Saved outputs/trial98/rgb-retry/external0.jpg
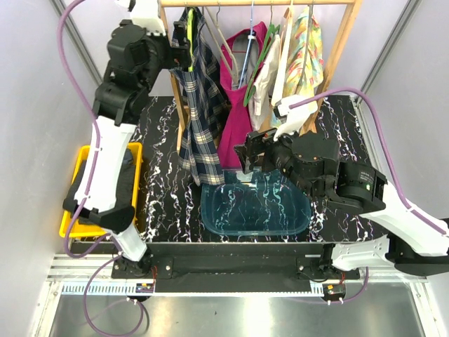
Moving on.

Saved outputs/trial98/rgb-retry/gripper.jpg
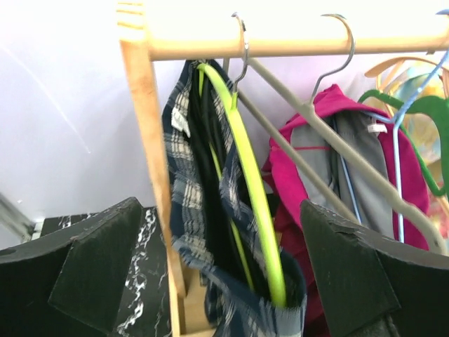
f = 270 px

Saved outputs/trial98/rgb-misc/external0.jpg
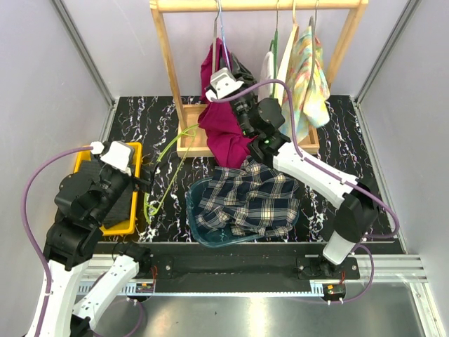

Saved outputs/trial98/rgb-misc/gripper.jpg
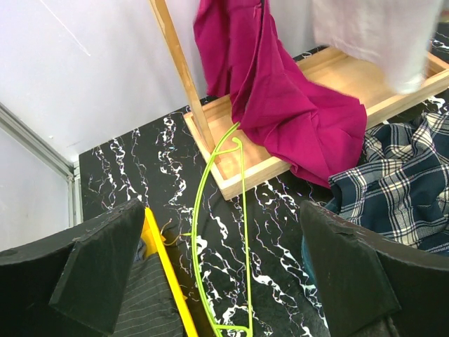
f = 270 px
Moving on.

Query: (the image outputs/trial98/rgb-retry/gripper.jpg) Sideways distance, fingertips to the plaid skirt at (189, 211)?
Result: Left by 0.038 meters.
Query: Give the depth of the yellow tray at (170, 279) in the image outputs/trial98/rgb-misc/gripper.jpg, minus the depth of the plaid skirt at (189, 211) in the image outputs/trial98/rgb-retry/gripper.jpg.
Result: 0.139 meters.
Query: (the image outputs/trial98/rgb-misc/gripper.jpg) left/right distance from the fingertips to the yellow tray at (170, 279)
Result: Left by 0.088 meters.
